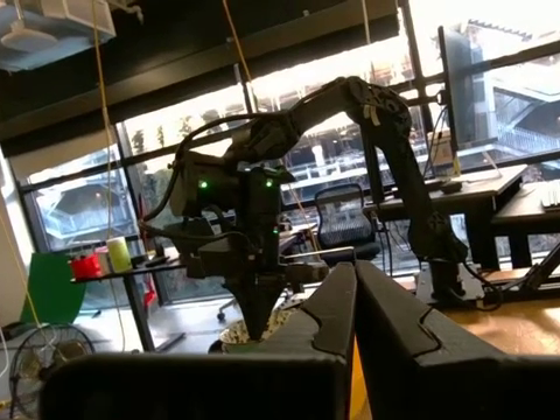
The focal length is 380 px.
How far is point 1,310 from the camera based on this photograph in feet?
12.985

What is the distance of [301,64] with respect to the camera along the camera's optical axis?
309.4cm

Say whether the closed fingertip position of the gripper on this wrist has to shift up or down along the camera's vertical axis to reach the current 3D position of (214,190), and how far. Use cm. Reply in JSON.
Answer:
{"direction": "up", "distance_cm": 4.3}

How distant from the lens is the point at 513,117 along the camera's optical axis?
8.702 feet

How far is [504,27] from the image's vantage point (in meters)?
2.586

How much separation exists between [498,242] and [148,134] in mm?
3396

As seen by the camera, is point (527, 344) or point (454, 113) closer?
point (527, 344)

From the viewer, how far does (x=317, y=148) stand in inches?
128.12

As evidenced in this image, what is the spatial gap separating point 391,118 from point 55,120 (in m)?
3.959

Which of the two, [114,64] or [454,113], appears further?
[114,64]

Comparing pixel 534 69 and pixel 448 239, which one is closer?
pixel 448 239

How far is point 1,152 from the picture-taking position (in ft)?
13.655

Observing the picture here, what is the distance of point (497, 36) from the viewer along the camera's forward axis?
8.569ft

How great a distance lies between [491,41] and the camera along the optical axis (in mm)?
2629

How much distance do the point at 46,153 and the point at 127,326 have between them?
1.957 m

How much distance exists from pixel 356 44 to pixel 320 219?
1.436 meters

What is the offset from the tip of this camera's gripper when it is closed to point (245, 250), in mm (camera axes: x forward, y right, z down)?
(365, -63, 30)

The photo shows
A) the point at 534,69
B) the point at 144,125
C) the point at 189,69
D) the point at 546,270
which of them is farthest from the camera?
the point at 144,125

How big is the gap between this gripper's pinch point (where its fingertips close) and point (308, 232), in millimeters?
2328

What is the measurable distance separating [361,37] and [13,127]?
3.403 metres

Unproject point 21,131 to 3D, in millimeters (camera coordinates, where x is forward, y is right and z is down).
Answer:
(3911, -2476, -759)

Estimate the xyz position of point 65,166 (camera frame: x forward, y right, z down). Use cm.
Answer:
(396.3, -209.9, -43.2)

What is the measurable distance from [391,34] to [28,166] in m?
3.743

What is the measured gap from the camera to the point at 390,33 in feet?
9.385

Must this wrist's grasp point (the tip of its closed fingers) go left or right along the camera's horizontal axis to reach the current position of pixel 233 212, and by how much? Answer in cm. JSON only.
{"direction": "left", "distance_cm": 8.0}

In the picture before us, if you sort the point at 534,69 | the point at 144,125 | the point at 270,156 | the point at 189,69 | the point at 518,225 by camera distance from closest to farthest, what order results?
the point at 270,156 < the point at 518,225 < the point at 534,69 < the point at 189,69 < the point at 144,125

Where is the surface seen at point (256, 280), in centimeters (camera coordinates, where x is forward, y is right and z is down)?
(48.2, -2.9, 8.9)
